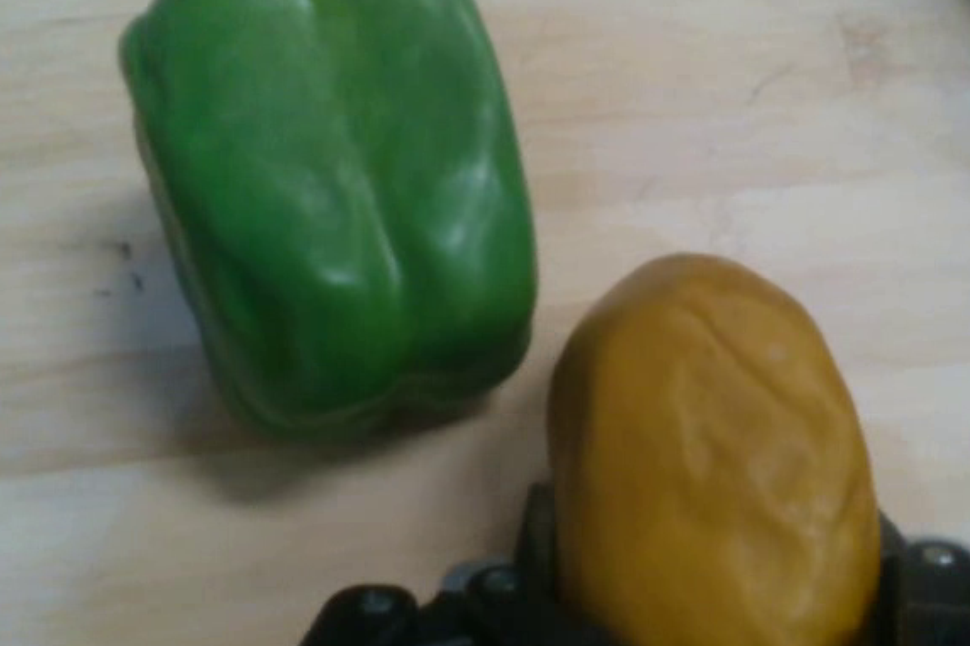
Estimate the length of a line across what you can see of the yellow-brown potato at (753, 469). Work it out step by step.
Actual size: about 4.5 cm
Edge pixels: (555, 483), (868, 462)
Size in pixels = sqrt((868 - 555)^2 + (483 - 462)^2) = 314 px
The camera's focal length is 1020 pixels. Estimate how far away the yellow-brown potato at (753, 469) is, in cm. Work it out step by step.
Depth = focal length * actual size / size in pixels = 1020 * 4.5 / 314 = 14.6 cm
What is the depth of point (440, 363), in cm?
17.8
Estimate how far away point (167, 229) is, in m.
0.186
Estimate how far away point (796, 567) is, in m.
0.134
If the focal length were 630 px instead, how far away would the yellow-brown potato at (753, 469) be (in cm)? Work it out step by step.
Depth = focal length * actual size / size in pixels = 630 * 4.5 / 314 = 9.0 cm
